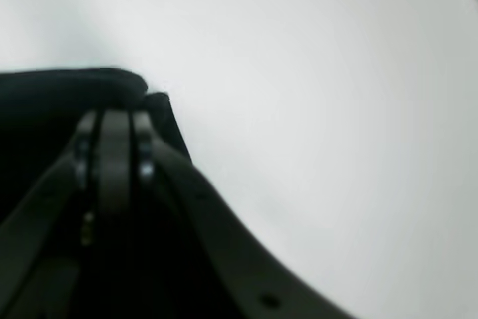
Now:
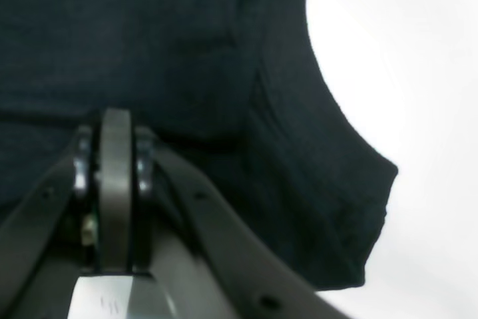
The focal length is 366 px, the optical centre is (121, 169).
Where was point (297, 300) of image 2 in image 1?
on the gripper
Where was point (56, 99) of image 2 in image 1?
out of view
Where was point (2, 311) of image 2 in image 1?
on the gripper
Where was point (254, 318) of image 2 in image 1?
on the gripper
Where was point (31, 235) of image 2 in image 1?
on the gripper
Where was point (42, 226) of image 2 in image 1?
on the gripper
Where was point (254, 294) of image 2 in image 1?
on the gripper
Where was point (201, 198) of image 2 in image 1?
on the gripper
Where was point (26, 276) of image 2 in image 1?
on the gripper
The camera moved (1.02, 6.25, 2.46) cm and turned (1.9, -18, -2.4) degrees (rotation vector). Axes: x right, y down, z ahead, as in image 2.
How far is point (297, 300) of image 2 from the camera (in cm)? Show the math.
Match in image 1: it moves with the camera, so can't triangulate
Depth by eye ≈ 5.8 cm
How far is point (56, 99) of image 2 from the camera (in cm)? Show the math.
Match in image 1: out of view, so can't triangulate
Depth by eye ≈ 18.9 cm
